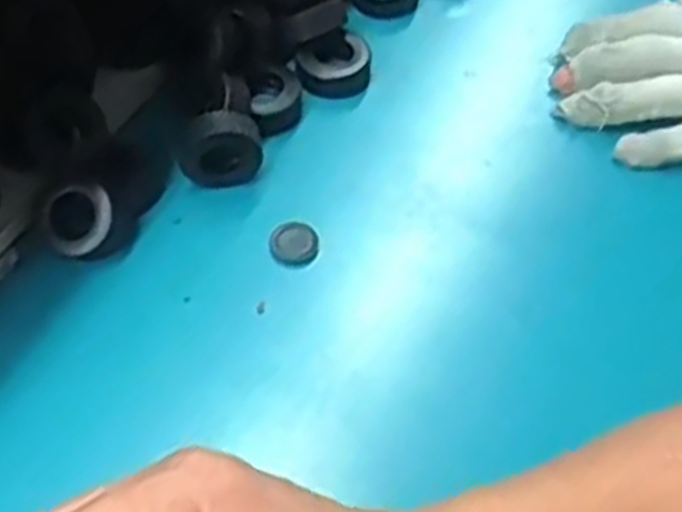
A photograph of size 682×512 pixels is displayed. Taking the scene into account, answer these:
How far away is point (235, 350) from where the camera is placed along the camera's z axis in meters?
0.445

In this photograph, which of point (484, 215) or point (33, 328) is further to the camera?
point (484, 215)

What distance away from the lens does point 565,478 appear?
1.069ft

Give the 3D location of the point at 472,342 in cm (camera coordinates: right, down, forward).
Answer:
(5.6, 3.7, 44.5)

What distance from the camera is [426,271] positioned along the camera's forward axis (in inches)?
18.47

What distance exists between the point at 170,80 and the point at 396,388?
0.194 meters

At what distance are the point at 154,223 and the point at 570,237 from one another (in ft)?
0.638

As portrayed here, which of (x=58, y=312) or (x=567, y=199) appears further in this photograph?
(x=567, y=199)

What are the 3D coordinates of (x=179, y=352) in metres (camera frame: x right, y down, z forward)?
(-0.070, 0.041, 0.446)

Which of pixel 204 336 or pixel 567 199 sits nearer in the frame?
pixel 204 336

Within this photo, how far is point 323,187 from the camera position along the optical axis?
0.503 m

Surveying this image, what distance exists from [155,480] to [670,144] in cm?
33.1

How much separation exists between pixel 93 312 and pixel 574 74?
0.271 m

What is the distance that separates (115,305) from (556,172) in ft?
0.721

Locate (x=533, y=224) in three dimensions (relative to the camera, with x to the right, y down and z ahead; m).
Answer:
(0.091, -0.015, 0.491)

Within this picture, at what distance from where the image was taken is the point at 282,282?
462 millimetres

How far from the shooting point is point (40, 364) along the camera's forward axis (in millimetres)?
436

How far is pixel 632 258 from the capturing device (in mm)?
493

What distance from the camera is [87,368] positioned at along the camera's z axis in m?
0.438

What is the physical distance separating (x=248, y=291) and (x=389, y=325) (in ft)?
0.214

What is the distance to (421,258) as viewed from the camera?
0.476m
